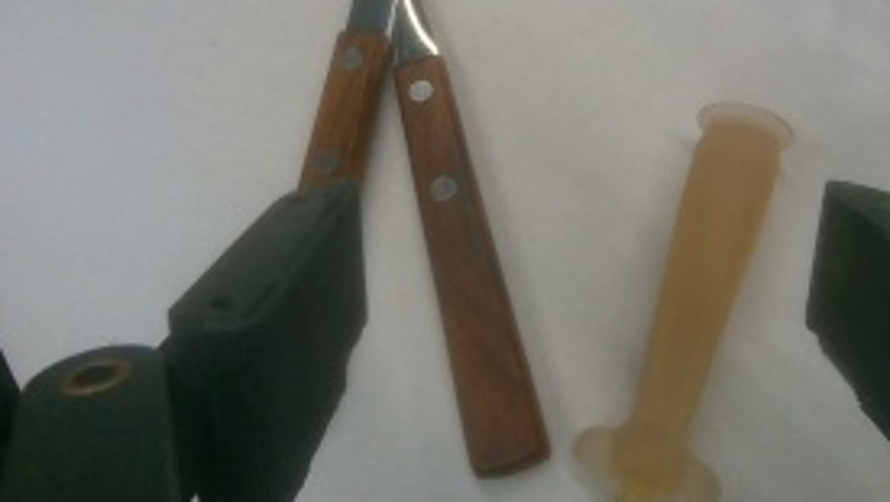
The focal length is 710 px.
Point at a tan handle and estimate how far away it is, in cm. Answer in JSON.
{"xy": [493, 380], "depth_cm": 14.3}
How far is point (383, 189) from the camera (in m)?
0.17
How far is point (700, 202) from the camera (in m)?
0.15
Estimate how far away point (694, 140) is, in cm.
16.6
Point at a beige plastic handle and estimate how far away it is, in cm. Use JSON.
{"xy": [642, 451], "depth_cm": 13.5}
